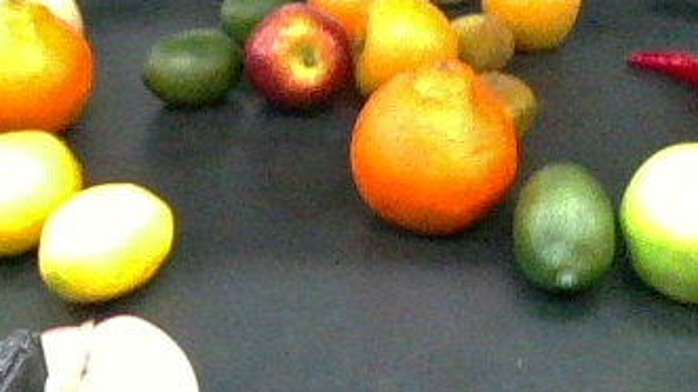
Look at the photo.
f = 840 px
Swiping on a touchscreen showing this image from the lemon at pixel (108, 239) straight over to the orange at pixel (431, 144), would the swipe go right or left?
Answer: right
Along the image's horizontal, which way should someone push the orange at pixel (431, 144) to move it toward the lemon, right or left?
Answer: left
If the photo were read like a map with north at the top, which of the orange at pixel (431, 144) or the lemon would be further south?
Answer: the lemon
